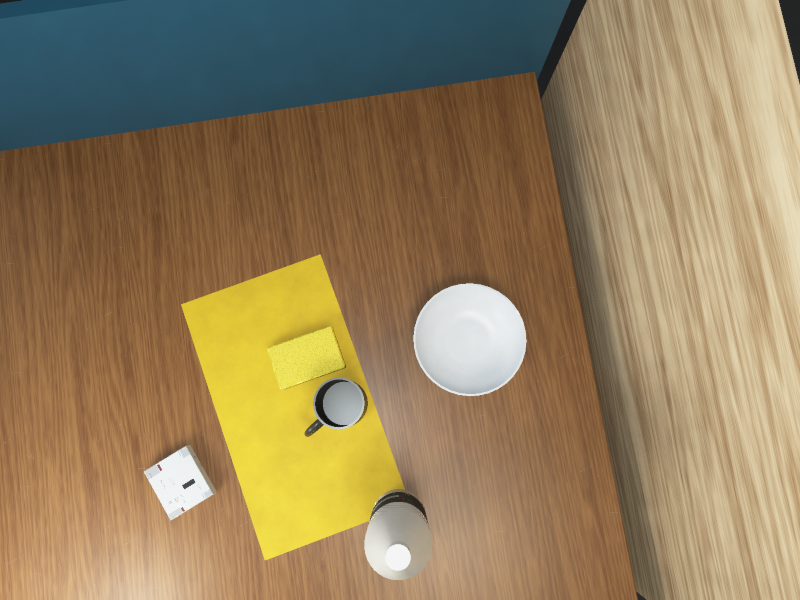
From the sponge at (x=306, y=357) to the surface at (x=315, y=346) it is 2.3 cm.
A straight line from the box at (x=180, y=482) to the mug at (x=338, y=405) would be 27.7 cm long.
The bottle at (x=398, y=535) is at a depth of 88.8 cm.
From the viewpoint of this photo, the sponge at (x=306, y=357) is 117.4 cm away.
